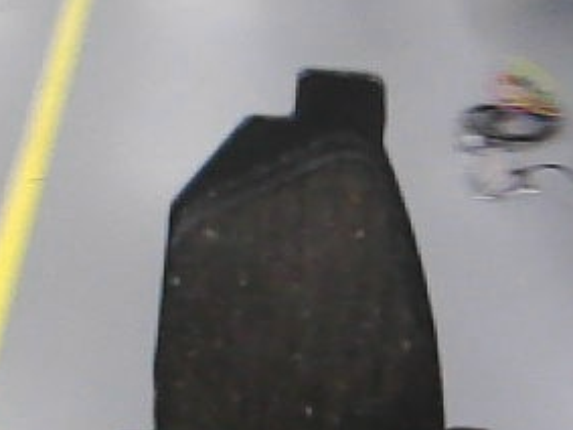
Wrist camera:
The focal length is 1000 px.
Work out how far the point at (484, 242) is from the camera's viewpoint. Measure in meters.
1.85

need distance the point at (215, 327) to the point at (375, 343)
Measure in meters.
0.02

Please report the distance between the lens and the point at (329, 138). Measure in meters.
0.12

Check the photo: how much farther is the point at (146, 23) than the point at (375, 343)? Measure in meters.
2.59

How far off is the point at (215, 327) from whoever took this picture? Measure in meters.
0.12

